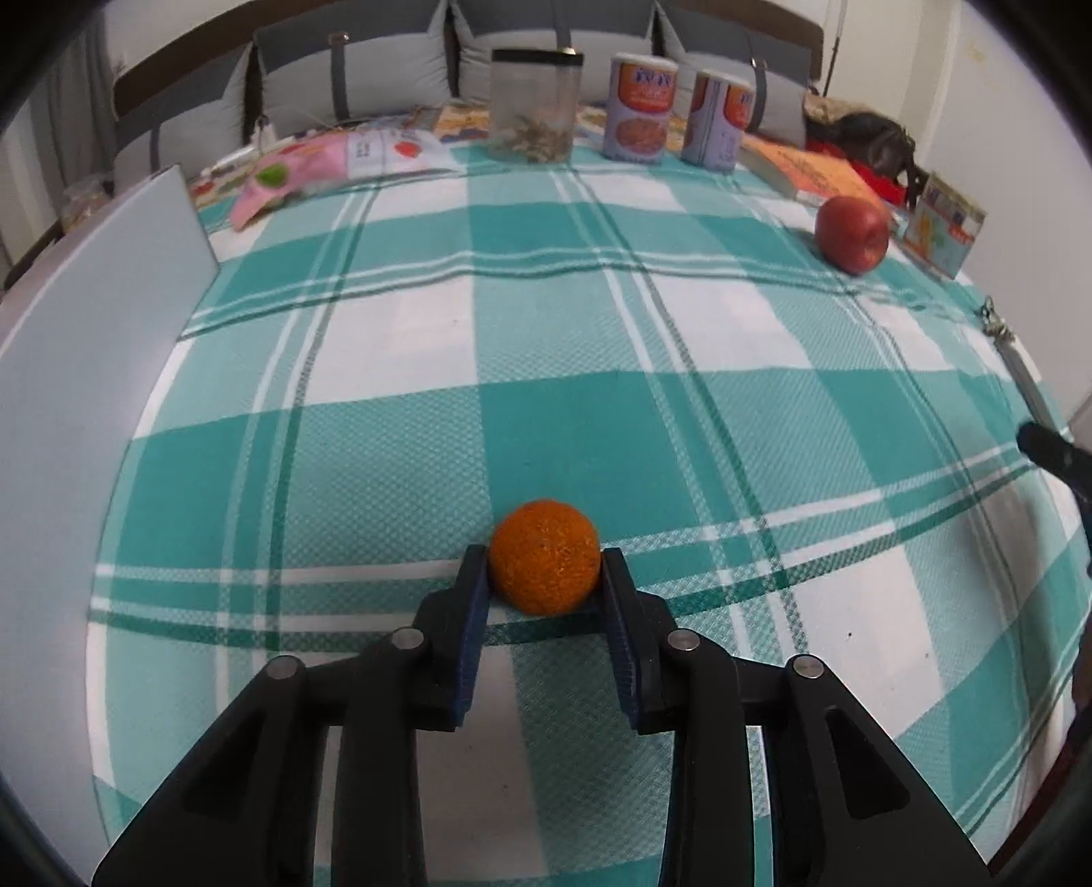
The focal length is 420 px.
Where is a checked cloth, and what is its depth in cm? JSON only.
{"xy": [396, 364], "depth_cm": 17.4}
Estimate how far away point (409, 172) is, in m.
0.298
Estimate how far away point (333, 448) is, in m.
0.150
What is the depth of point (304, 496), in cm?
13.7
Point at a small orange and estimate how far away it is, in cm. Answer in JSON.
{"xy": [544, 549], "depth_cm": 10.5}
